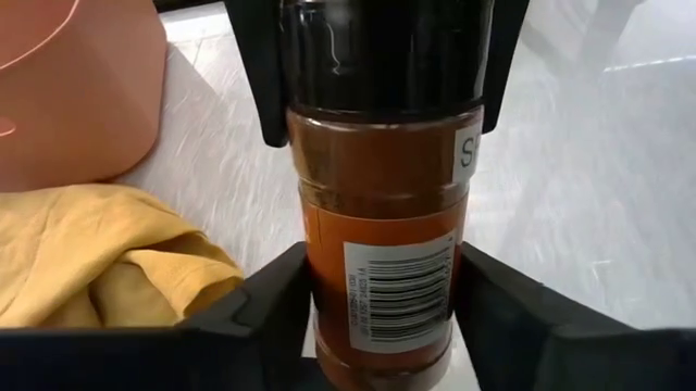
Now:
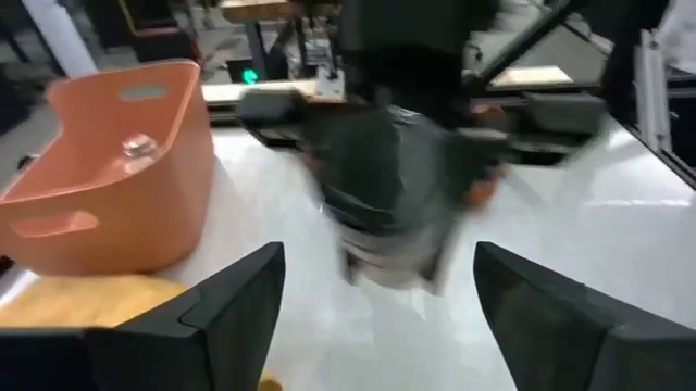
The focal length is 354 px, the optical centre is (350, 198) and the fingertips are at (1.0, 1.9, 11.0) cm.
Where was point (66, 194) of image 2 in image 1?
out of view
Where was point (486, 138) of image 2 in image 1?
out of view
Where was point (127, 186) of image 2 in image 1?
[27, 69]
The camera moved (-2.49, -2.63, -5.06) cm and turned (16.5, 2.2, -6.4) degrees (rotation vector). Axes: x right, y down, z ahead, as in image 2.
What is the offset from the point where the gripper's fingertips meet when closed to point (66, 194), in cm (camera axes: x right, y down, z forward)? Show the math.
Match in image 1: out of view, so can't triangulate
Depth by eye: about 25.5 cm
Right of the camera: about -20.8 cm
Down from the camera: about -0.3 cm
Offset = (right, down, depth) - fingertips = (-20.8, -0.3, 25.5) - (1.0, 1.9, 11.0) = (-21.8, -2.2, 14.5) cm
Between the fingers? no
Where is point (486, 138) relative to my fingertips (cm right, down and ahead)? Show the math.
Match in image 1: out of view, so can't triangulate
Depth by eye: about 16.4 cm
Right of the camera = (x - centre x) * depth / focal length = (486 - 350) * 16.4 / 354 = 6.3 cm
Down from the camera = (y - centre y) * depth / focal length = (138 - 198) * 16.4 / 354 = -2.8 cm
Offset = (right, down, depth) - fingertips = (6.3, -2.8, 16.4) - (1.0, 1.9, 11.0) = (5.3, -4.7, 5.4) cm
Between the fingers? no
